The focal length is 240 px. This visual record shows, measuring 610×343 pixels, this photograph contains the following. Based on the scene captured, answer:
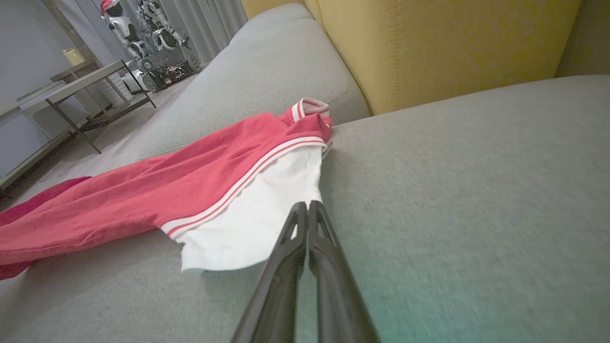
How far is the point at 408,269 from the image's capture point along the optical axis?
14.2cm

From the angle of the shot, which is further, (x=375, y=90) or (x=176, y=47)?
(x=176, y=47)

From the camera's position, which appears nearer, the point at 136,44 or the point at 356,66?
the point at 356,66

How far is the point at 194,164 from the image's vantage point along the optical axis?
0.261m

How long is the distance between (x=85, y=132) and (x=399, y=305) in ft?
10.633

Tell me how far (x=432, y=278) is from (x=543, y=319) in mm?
51

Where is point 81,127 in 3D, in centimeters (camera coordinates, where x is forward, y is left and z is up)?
(220.2, 217.4, 62.1)

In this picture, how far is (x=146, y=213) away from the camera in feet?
0.693

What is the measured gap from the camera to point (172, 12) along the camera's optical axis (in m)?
2.903

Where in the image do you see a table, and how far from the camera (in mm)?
(71, 90), 1523 mm

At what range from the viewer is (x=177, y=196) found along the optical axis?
0.223 metres

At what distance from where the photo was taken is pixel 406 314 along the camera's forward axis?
12.5cm

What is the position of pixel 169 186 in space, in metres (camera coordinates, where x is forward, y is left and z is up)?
(0.242, 0.141, 0.004)

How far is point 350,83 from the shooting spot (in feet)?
1.667

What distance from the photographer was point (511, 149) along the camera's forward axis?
0.628 feet

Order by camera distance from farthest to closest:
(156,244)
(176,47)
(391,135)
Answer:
(176,47) → (391,135) → (156,244)

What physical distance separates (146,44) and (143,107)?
3.769ft

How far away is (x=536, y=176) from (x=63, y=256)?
0.459 m
